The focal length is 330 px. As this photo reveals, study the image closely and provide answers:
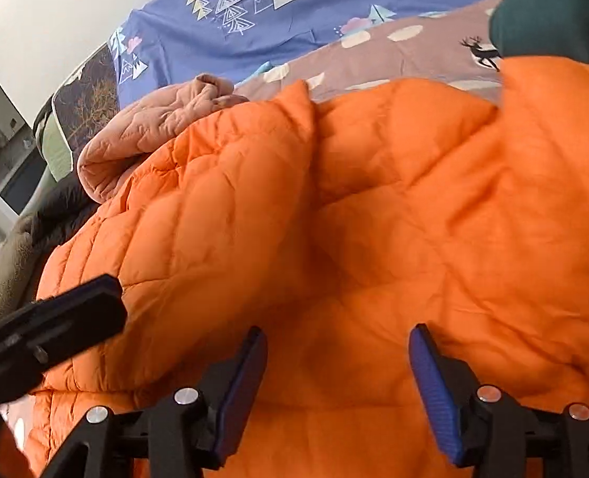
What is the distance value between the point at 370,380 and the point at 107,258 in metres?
0.19

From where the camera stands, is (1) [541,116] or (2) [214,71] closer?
(1) [541,116]

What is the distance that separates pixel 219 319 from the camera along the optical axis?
0.496 ft

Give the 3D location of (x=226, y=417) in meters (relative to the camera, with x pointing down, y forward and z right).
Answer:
(0.045, 0.073, -0.019)

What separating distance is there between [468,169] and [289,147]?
108 millimetres

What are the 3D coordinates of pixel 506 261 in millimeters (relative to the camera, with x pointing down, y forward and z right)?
(8, 102, 79)

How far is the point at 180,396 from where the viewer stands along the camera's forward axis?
0.251ft

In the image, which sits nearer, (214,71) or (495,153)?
(495,153)

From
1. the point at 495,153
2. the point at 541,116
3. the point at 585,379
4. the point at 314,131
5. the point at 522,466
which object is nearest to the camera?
the point at 522,466

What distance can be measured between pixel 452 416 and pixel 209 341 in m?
0.12

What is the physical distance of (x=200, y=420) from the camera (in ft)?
0.24

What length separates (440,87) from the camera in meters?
0.18

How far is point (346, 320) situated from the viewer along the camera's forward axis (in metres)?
0.14

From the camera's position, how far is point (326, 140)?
206 mm

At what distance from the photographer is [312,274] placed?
16.4 centimetres

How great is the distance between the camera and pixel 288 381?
133mm

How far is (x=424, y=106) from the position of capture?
0.578 ft

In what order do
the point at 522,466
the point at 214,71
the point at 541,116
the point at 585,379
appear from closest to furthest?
the point at 522,466 → the point at 585,379 → the point at 541,116 → the point at 214,71

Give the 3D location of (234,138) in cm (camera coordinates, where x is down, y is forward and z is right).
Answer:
(-7.3, 22.6, -4.5)

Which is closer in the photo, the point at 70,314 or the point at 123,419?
the point at 123,419

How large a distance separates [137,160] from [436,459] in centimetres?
41.4

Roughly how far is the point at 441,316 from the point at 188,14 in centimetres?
117.6

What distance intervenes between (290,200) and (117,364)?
131 millimetres
